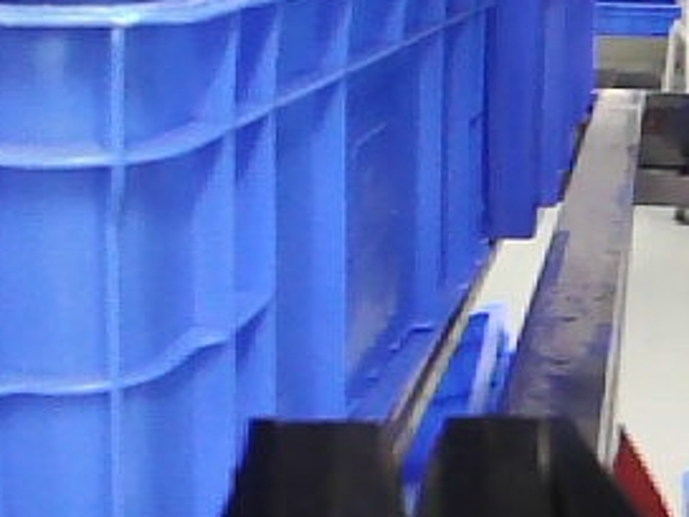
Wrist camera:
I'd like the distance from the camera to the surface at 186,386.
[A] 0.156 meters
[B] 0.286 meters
B
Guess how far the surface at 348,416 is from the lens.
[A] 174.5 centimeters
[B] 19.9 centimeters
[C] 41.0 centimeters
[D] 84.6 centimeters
C
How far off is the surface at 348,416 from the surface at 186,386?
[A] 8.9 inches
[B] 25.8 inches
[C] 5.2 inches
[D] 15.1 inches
C
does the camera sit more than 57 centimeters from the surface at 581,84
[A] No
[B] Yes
B
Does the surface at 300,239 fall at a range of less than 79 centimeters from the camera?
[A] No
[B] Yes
B
